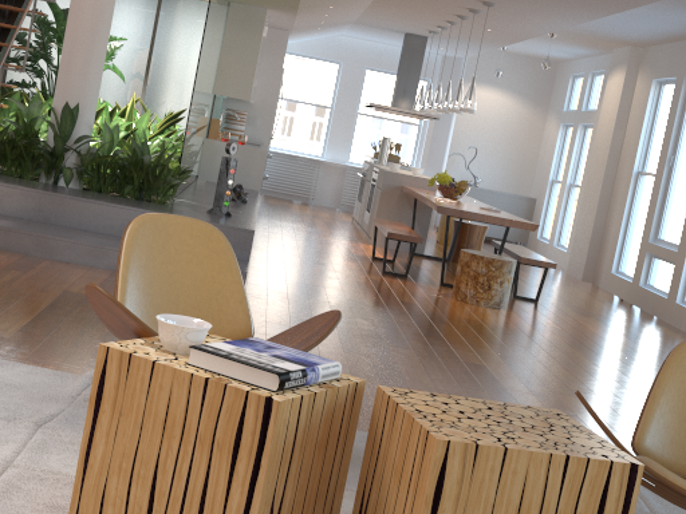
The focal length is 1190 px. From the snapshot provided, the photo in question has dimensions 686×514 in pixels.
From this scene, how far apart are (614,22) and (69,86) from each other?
5.57 m

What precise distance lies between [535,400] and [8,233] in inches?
141

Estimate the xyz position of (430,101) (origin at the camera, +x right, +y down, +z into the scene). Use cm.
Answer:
(99, -177, 1343)

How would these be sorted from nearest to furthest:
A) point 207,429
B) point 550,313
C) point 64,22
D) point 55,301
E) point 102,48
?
point 207,429 → point 55,301 → point 102,48 → point 550,313 → point 64,22

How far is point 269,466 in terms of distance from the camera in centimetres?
287

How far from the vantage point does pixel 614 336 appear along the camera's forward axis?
9.31 metres

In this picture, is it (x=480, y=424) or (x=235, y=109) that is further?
(x=235, y=109)

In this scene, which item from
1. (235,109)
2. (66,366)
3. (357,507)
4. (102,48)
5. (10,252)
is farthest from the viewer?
(235,109)

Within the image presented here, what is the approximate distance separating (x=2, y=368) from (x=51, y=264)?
2.85m

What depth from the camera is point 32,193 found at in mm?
8180

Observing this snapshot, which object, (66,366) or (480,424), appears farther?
(66,366)

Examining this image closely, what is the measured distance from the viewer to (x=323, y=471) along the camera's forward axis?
3.16m

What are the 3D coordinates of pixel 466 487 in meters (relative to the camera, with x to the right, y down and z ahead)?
(0.29, 0.54, 2.82)

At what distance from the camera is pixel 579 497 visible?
2.90 metres

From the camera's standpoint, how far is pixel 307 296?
8.23 m

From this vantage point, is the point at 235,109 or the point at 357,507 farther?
the point at 235,109

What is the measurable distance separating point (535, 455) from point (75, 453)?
5.35 feet

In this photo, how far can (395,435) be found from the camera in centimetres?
304

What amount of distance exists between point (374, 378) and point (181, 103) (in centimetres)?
777

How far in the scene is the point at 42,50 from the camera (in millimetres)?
12148

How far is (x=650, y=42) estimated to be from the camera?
41.5 feet

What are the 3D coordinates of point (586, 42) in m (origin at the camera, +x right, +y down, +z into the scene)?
(2.82, -2.50, 13.79)

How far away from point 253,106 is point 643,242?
211 inches
